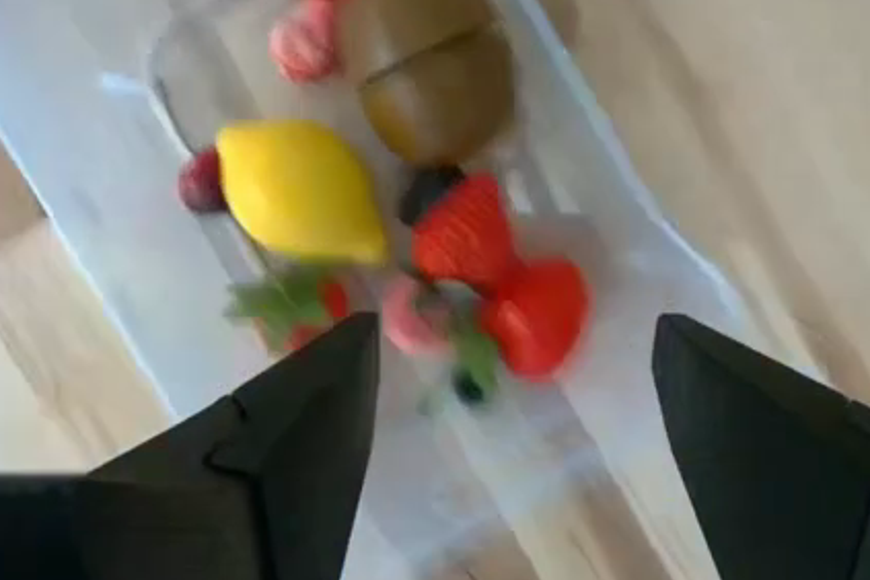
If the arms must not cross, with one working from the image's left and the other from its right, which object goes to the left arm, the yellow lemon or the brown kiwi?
the yellow lemon
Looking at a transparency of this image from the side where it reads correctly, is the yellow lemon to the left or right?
left
